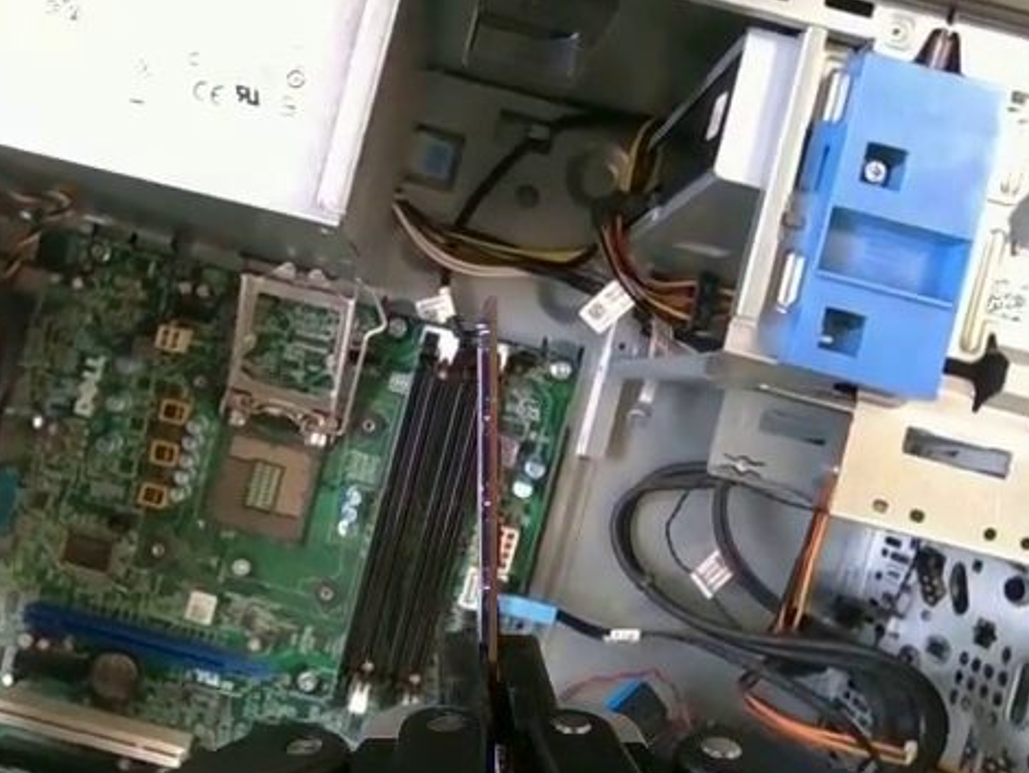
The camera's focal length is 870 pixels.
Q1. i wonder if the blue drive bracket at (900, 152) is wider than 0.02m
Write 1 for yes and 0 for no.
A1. 1

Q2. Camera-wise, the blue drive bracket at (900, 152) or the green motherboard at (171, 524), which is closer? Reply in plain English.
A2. Comparing how far the blue drive bracket at (900, 152) and the green motherboard at (171, 524) are from the camera, the nearer is the blue drive bracket.

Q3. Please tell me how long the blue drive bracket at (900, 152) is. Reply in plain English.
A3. The span of the blue drive bracket at (900, 152) along its longest direction is 0.081m.

